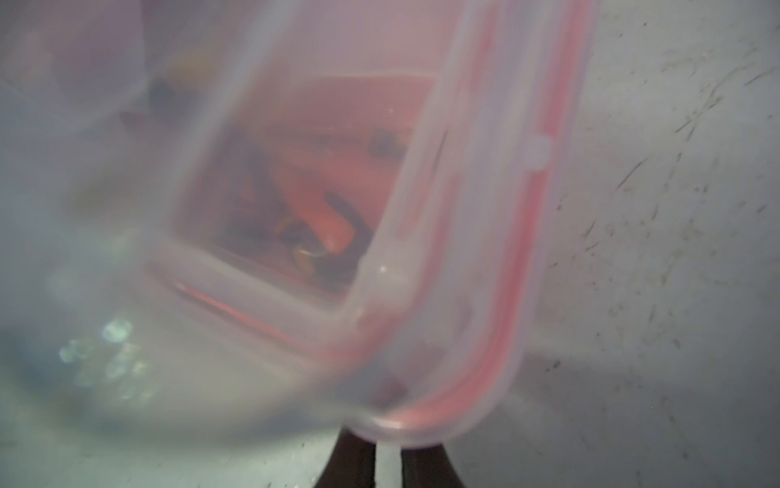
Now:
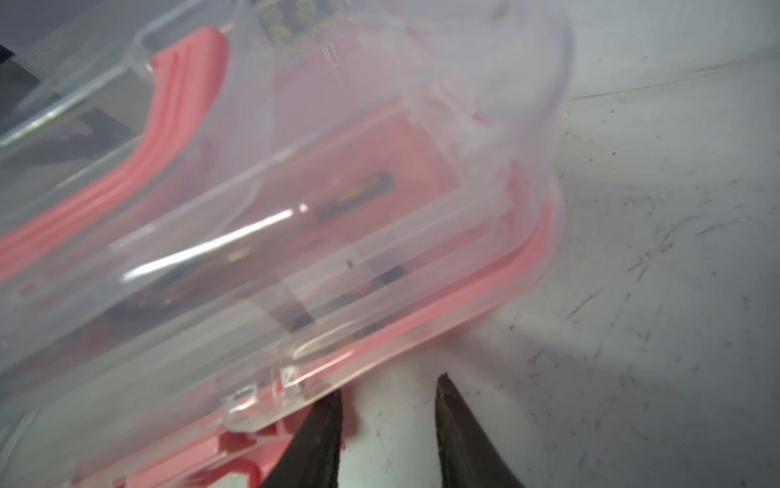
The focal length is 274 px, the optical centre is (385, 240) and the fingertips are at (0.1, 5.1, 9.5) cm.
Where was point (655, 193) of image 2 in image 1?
[695, 53]
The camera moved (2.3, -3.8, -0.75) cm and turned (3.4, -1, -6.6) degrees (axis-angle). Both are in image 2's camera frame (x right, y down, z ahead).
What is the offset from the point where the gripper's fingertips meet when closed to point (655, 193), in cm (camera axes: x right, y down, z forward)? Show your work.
Match in image 1: (695, 53)
Lens distortion: small, but non-square pixels can throw off triangulation
Depth by eye ≈ 14.9 cm
Right of the camera ≈ 14.8 cm
Down from the camera ≈ -2.4 cm
Offset = (right, down, depth) - fingertips = (14.8, -2.4, 14.9) - (0.1, 5.1, 9.5) = (14.7, -7.5, 5.4) cm
If I closed now, would that point be between the fingertips? no
